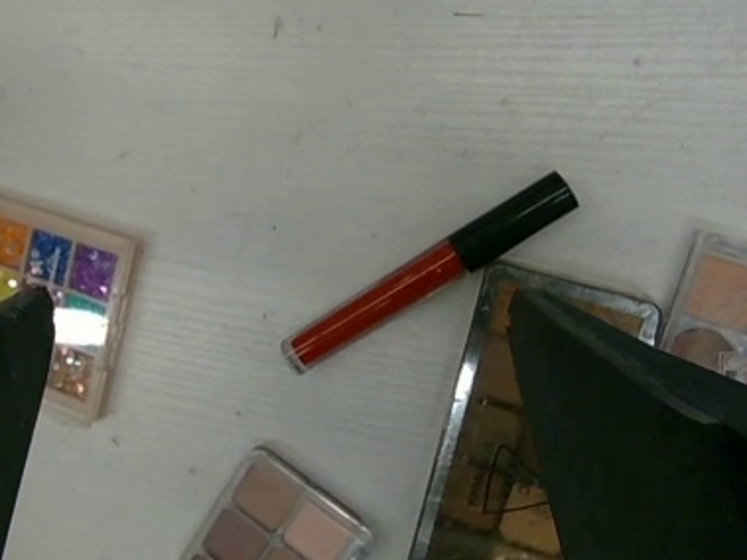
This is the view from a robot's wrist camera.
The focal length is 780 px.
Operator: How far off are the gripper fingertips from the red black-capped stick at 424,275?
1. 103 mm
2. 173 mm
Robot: 1
